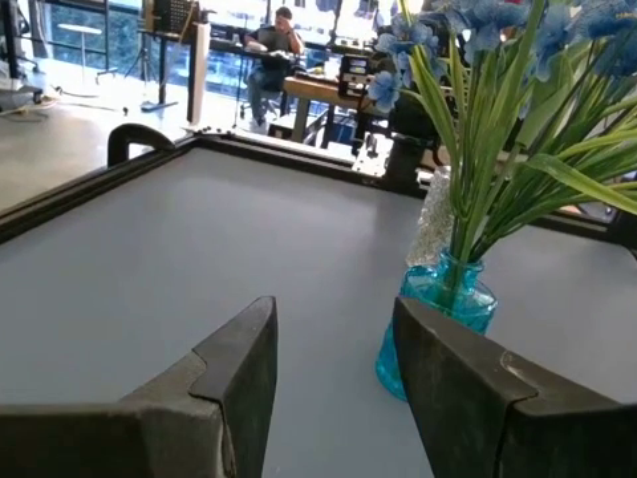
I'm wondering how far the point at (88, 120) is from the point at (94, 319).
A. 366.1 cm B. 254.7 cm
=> A. 366.1 cm
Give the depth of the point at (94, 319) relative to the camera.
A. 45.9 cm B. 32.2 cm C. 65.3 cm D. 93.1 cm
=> B. 32.2 cm
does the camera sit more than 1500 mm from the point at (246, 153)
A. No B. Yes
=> A. No
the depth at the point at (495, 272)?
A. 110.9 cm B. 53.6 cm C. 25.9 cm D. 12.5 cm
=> B. 53.6 cm
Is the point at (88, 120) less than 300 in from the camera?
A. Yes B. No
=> A. Yes
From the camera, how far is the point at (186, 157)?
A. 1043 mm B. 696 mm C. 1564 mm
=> B. 696 mm
